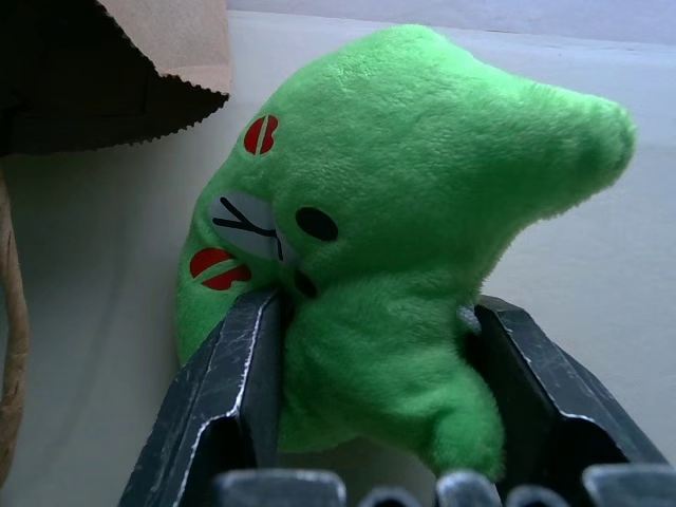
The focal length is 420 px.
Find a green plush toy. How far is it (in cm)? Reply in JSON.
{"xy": [392, 211], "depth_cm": 7.2}
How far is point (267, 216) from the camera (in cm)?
9.0
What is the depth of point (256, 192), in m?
0.09
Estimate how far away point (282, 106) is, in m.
0.09
